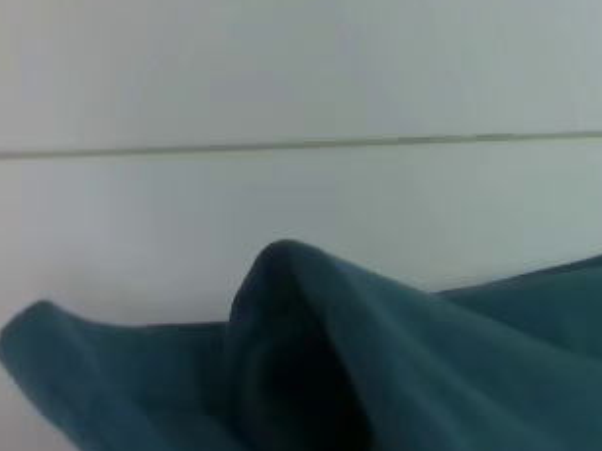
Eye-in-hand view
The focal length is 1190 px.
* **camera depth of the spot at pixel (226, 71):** 0.392 m
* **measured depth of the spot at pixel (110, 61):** 0.376 m
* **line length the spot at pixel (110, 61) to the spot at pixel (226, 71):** 0.039 m
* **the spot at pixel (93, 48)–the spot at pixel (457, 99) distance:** 0.133 m
